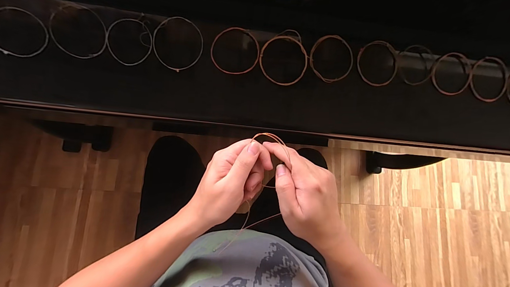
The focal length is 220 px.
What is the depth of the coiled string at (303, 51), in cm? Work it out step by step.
Endpoints: (288, 29), (288, 86)
Real size ≈ 8.8 cm
Size in pixels = 86 − 29 = 57 px
Depth = focal length × real size / size in pixels = 220 × 8.8 / 57 = 34.0 cm
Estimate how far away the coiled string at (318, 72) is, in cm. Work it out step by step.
Endpoints: (330, 35), (330, 83)
Real size ≈ 7.8 cm
Size in pixels = 83 − 35 = 48 px
Depth = focal length × real size / size in pixels = 220 × 7.8 / 48 = 35.8 cm
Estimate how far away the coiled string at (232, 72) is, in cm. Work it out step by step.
Endpoints: (209, 51), (260, 51)
Real size ≈ 7.7 cm
Size in pixels = 260 − 209 = 51 px
Depth = focal length × real size / size in pixels = 220 × 7.7 / 51 = 33.2 cm
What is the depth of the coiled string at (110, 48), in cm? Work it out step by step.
Endpoints: (128, 18), (128, 66)
Real size ≈ 7.0 cm
Size in pixels = 66 − 18 = 48 px
Depth = focal length × real size / size in pixels = 220 × 7.0 / 48 = 32.1 cm
